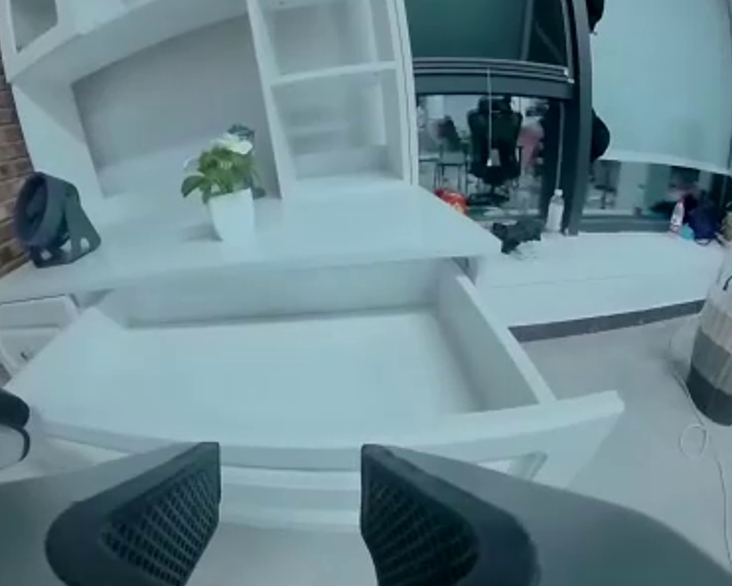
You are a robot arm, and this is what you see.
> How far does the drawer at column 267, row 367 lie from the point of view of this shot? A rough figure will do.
352 millimeters
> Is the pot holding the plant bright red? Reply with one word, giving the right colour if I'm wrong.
White
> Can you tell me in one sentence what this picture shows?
Two dark-tipped gripper fingers are in front of a white desk with an empty open drawer, with a plant and a black fan-like object on top and large windows to the right.
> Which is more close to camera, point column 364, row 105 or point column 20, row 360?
Point column 20, row 360
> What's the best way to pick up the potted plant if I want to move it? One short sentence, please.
Hold it by the pot and keep it upright, rather than pulling on the leaves.
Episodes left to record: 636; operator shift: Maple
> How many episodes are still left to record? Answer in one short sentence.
There are 636 episodes left to record.
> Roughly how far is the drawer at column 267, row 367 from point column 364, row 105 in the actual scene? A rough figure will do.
811 millimeters
